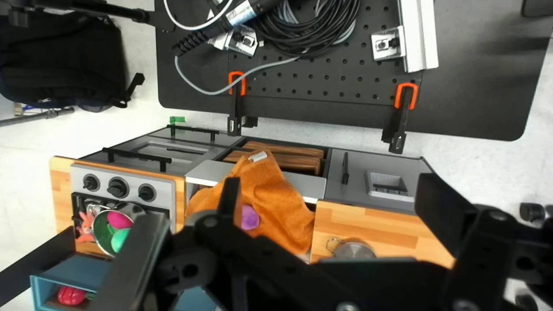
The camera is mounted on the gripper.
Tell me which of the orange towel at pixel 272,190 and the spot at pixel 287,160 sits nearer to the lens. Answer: The orange towel at pixel 272,190.
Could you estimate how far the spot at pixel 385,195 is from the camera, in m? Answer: 0.769 metres.
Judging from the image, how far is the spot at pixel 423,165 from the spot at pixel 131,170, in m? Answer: 0.885 metres.
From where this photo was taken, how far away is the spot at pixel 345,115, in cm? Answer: 52.2 centimetres.
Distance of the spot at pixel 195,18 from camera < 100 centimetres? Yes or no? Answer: Yes.
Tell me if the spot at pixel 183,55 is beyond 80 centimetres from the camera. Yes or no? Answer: No.
